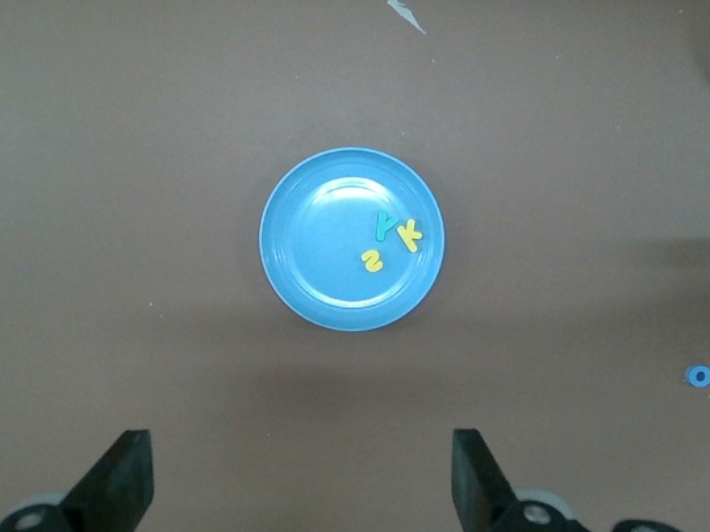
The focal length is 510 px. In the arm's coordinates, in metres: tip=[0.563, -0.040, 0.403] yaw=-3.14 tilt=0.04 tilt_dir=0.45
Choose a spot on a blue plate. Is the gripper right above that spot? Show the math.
Blue plate: pixel (307, 208)
Where the gripper would land: (339, 265)
Error right in the image ≈ -0.035 m
Error up in the image ≈ 0.064 m
Image right, in the arm's axes = (cos(yaw), sin(yaw)) = (cos(-3.14), sin(-3.14)) = (-1.000, -0.002)
Image up, in the arm's axes = (-sin(yaw), cos(yaw)) = (0.002, -1.000)
Move = error right × image right + error up × image up = -0.035 × (-1.000, -0.002) + 0.064 × (0.002, -1.000) = (0.035, -0.064) m
Goal = tip + move = (0.563, -0.040) + (0.035, -0.064) = (0.598, -0.104) m
Length of the move = √(0.035² + (-0.064)²) = 0.073 m
Lined up (within 0.02 m)? 0.073 ≥ 0.02, so no
